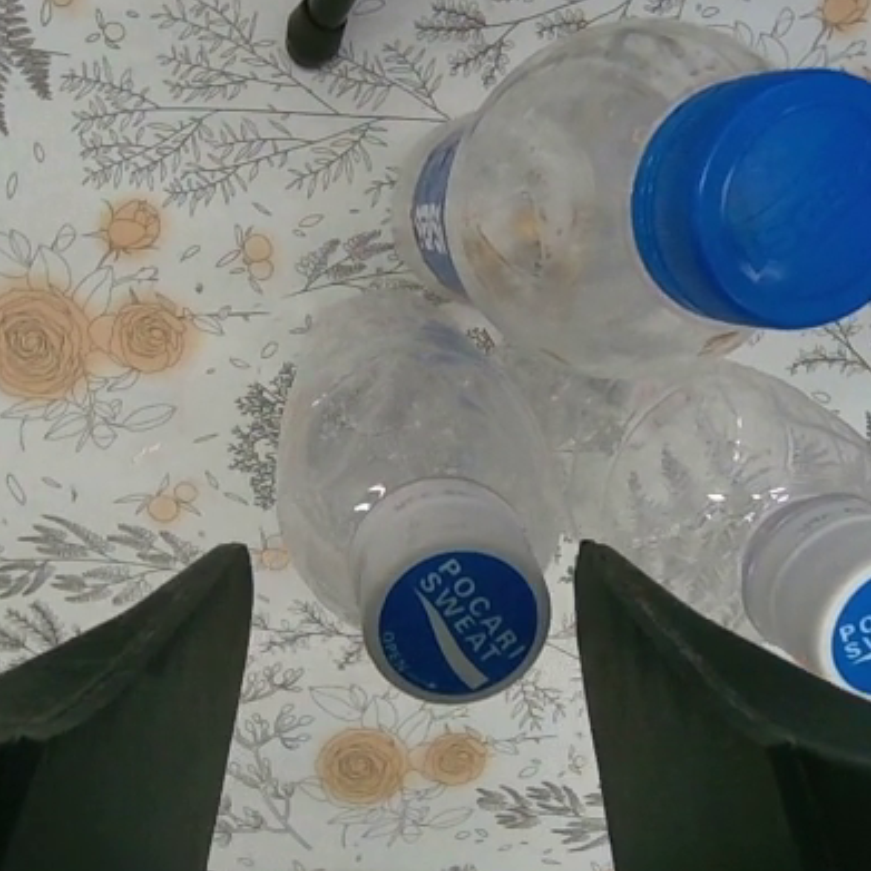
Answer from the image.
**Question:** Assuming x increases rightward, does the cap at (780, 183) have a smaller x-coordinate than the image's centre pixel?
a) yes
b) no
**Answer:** b)

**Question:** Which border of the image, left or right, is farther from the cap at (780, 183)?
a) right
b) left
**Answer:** b)

